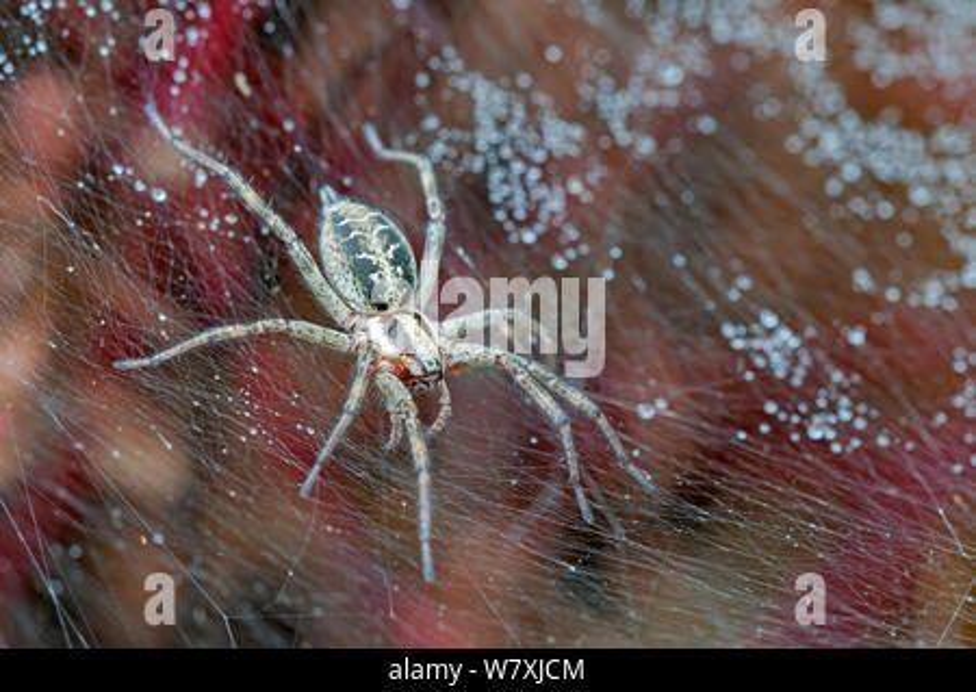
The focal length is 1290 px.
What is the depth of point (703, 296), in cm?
8.1
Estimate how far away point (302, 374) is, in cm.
6.6
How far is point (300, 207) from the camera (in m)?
0.073
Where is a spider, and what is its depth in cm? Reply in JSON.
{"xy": [389, 326], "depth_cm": 6.6}
